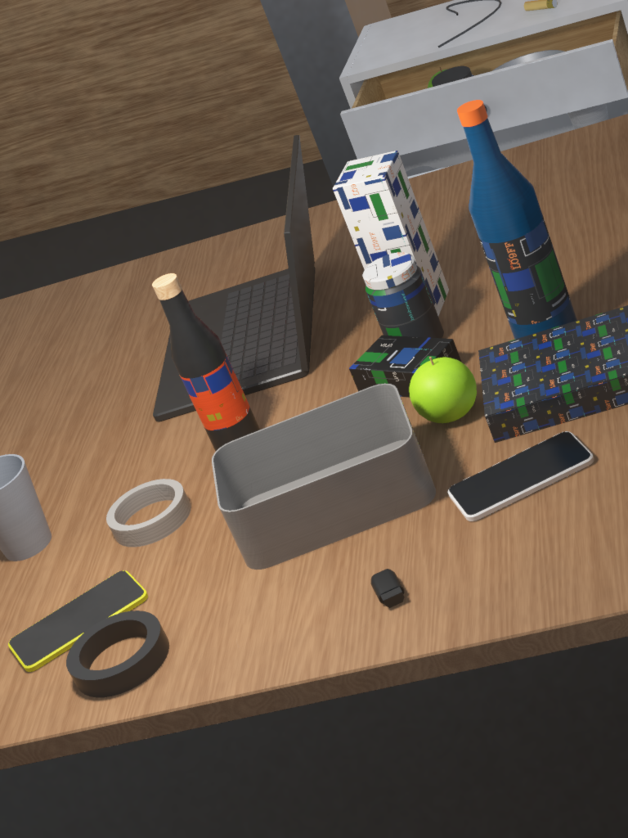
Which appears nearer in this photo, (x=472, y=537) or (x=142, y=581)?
(x=472, y=537)

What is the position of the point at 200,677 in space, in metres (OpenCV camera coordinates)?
(-0.112, 0.256, 1.702)

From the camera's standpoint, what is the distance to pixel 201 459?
2069mm

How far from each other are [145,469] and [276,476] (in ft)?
0.750

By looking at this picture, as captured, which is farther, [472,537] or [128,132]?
[128,132]

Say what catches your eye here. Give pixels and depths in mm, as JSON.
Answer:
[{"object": "bottle", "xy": [204, 368], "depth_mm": 1987}]

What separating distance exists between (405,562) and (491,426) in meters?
0.205

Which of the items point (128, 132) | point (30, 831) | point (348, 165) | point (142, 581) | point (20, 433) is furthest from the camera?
point (128, 132)

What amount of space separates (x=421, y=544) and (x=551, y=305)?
1.204 ft

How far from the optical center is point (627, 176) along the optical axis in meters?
2.297

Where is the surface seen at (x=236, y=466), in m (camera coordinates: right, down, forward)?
(-0.087, 0.053, 1.925)

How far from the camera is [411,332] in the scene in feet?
6.783

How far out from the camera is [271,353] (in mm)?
2209

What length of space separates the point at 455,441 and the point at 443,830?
887 mm

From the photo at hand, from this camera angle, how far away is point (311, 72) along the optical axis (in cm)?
370.5

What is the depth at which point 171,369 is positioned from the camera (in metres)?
2.277

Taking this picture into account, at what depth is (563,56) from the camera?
3.141 metres

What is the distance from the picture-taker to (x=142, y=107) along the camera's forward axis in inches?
197.95
